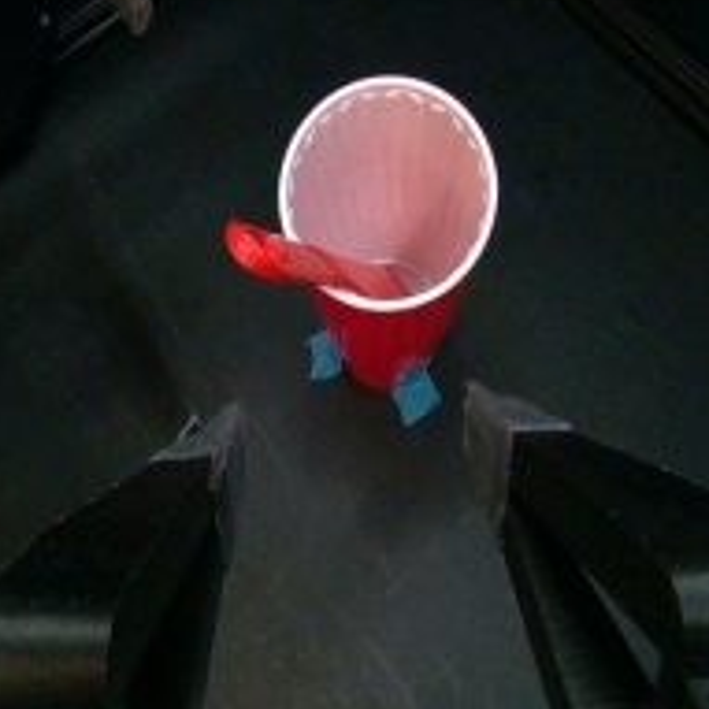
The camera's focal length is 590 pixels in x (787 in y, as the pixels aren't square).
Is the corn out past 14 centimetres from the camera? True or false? Corn not found
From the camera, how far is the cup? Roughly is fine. About 32 centimetres
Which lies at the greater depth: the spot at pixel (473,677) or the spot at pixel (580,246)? The spot at pixel (580,246)
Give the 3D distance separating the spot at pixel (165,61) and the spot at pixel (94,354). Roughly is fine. About 20 centimetres
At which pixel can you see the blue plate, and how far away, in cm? Not in view
